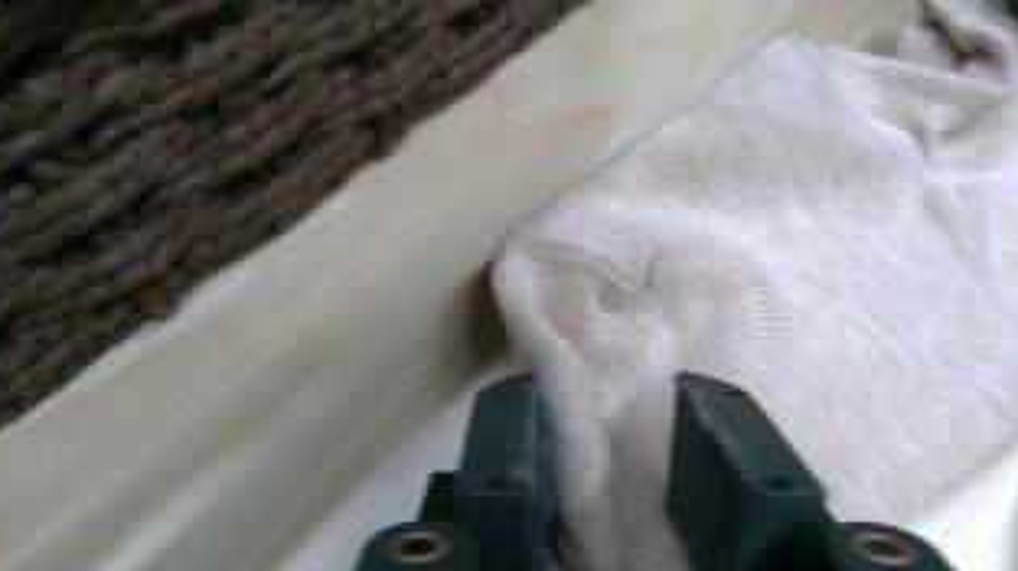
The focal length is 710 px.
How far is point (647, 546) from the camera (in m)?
0.092
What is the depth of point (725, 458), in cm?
7.7
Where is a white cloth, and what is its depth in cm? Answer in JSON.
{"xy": [882, 243], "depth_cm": 12.1}
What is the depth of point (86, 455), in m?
0.112
